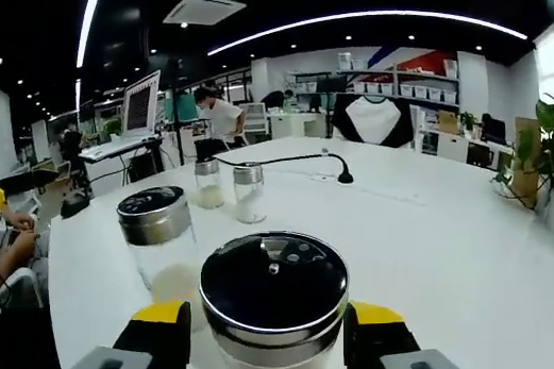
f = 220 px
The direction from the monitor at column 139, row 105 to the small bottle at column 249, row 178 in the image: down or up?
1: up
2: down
2
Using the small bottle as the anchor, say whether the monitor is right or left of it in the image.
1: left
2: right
1
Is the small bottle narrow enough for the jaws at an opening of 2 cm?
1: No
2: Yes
1
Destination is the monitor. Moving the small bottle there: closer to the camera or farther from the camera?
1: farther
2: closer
1
